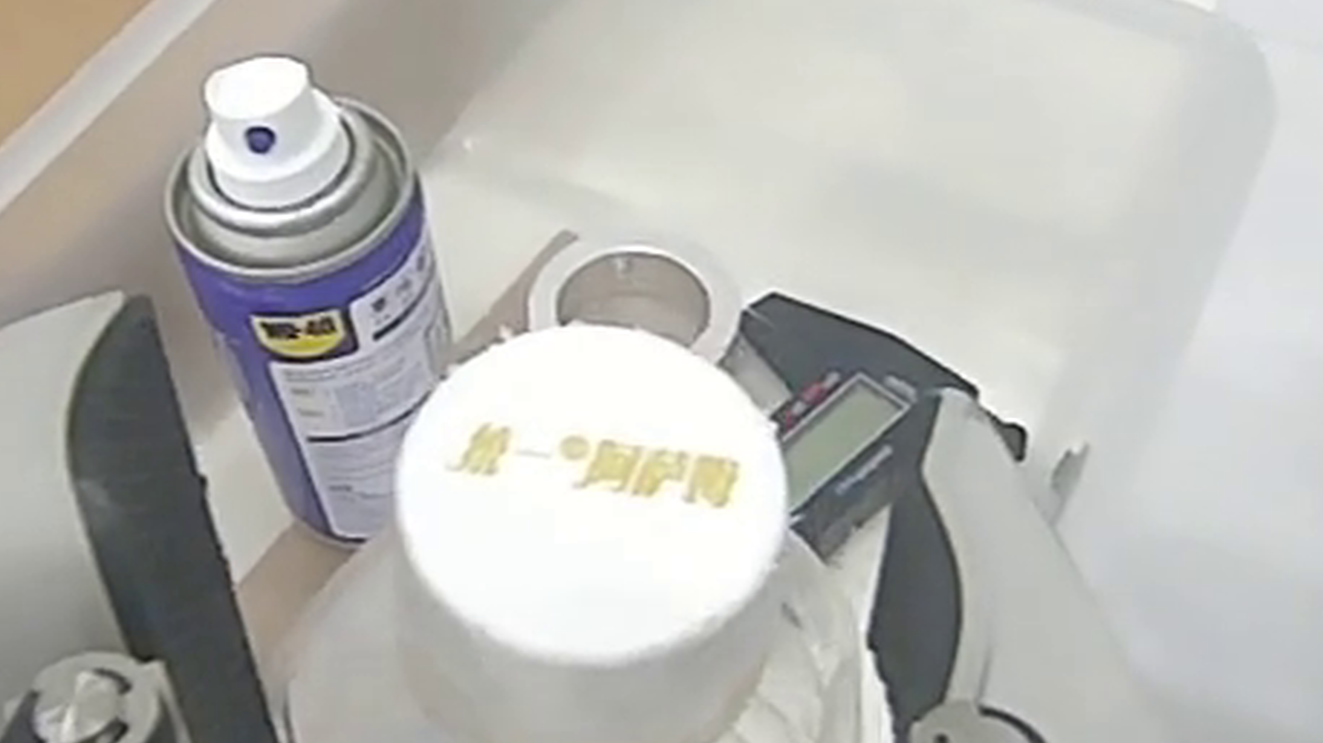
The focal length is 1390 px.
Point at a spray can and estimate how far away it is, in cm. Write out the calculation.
Position in the image: (301, 209)
Edges: (215, 331), (430, 255)
Size in the image = √((430 - 215)² + (331 - 255)²) = 228 px
True size ≈ 4.0 cm
Depth = focal length × true size / size in the image = 1390 × 4.0 / 228 = 24.4 cm
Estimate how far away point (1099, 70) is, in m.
0.269
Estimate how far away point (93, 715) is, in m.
0.094
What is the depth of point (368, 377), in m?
0.257
